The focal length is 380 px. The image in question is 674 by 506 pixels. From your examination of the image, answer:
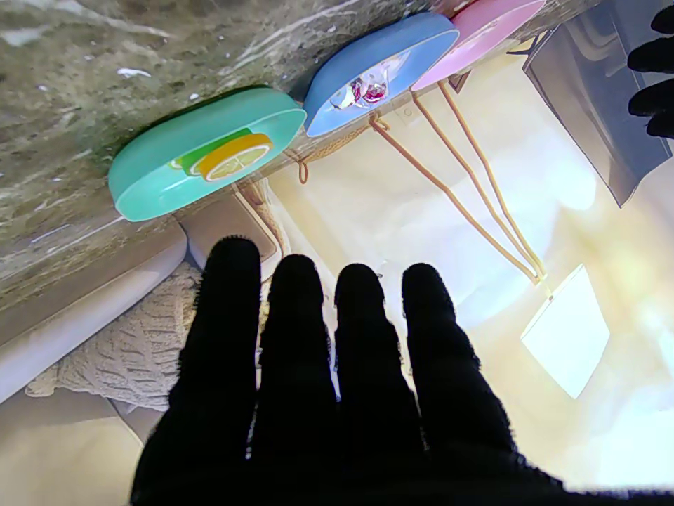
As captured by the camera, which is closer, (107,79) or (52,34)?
(52,34)

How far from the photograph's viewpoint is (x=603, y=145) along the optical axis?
85.4 centimetres

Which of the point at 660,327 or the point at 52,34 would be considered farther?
the point at 660,327

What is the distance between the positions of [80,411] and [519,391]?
2.338ft

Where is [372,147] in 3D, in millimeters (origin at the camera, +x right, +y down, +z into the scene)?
(67, -195, 704)

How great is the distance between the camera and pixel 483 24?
0.318 m

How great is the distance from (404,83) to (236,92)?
18.6 centimetres

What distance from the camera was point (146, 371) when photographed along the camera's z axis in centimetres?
47.4

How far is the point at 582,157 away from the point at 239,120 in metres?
0.883

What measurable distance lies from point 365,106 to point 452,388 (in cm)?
30.5

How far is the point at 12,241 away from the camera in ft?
0.844

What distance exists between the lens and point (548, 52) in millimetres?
818

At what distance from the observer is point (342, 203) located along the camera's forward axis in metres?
0.669

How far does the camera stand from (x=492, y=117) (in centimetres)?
77.1

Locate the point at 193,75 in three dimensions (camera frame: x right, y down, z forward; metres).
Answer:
(-0.067, -0.083, 0.183)

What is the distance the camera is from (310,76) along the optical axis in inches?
10.43

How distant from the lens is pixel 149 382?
0.474m

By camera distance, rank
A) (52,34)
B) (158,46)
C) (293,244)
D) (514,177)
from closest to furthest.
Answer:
1. (52,34)
2. (158,46)
3. (293,244)
4. (514,177)

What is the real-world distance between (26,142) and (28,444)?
17.00 inches

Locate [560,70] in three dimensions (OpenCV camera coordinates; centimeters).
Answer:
(50.9, -41.5, 82.6)

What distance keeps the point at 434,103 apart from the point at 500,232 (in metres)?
0.290

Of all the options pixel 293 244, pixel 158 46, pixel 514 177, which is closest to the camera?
pixel 158 46

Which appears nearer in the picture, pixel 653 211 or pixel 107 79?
pixel 107 79
